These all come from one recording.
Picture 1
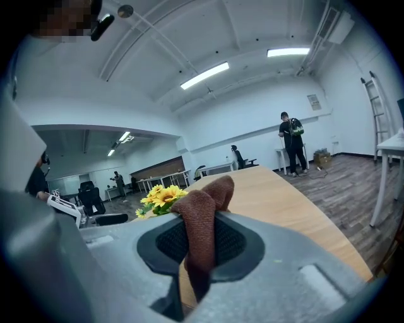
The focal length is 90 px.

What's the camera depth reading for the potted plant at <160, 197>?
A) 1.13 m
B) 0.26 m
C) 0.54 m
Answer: B)
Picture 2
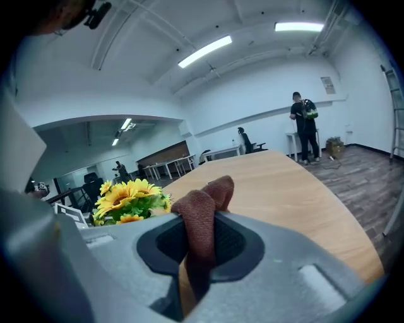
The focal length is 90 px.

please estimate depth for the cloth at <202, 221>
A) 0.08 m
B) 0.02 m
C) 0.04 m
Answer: A)
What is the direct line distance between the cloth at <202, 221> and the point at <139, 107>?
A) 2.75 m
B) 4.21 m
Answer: A)
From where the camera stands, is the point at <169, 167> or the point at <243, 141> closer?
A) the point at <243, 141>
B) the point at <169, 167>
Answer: A)
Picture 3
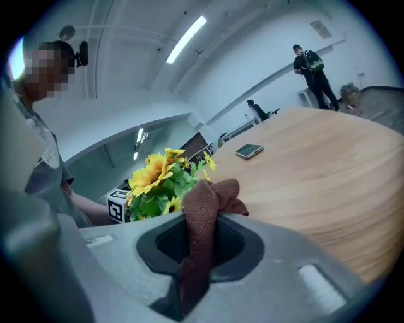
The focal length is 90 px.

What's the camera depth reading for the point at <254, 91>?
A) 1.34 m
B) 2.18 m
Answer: B)
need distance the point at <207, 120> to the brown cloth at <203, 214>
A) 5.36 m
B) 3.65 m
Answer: B)
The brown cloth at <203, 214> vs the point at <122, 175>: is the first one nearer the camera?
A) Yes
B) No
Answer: A)
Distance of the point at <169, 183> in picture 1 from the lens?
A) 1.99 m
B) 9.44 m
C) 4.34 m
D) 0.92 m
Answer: C)
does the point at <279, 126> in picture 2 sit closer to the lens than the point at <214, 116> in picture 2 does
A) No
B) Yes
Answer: B)
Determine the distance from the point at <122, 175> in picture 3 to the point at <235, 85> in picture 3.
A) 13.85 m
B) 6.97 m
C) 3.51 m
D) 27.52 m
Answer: B)
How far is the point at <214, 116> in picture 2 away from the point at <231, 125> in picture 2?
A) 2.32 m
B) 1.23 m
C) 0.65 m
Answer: C)
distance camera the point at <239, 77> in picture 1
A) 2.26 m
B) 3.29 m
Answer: A)
